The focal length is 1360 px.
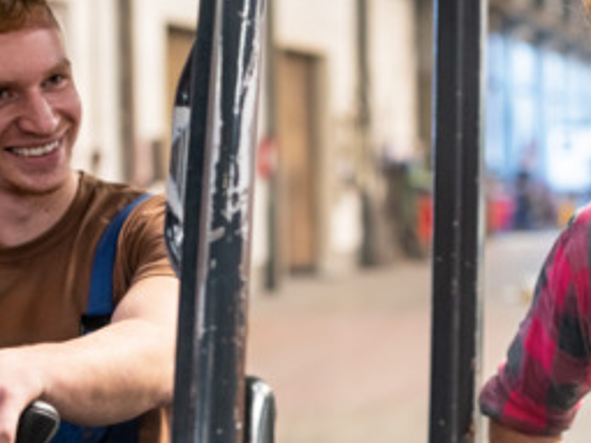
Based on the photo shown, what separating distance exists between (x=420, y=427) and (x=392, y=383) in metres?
1.46

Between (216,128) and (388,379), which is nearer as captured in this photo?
(216,128)

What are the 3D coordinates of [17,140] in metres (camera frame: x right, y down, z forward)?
(-0.43, -0.13, 2.18)

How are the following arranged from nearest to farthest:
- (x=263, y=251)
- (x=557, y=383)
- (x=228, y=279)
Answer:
(x=228, y=279) < (x=557, y=383) < (x=263, y=251)

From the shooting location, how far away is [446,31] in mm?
2228

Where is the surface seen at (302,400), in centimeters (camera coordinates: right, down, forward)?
(5, 114, 875)

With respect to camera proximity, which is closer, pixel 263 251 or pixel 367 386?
pixel 367 386

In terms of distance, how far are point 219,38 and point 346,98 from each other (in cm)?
1698

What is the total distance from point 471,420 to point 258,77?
0.98 metres

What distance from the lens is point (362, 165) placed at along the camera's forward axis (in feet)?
59.9

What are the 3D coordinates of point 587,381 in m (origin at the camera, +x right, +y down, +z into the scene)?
(0.50, 0.27, 2.30)

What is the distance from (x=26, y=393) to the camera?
153cm

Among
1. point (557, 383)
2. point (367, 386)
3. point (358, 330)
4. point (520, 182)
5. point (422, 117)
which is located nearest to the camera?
point (557, 383)

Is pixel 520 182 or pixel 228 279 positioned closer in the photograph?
pixel 228 279

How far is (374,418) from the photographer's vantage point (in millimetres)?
8080

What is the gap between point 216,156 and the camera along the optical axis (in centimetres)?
134

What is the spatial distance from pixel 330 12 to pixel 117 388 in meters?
16.2

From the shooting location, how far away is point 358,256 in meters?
18.3

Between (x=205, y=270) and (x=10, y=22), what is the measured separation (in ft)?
3.13

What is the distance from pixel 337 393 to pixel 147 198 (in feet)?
22.4

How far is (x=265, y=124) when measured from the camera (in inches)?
618

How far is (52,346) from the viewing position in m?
1.67

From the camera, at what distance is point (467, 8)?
2.22 meters
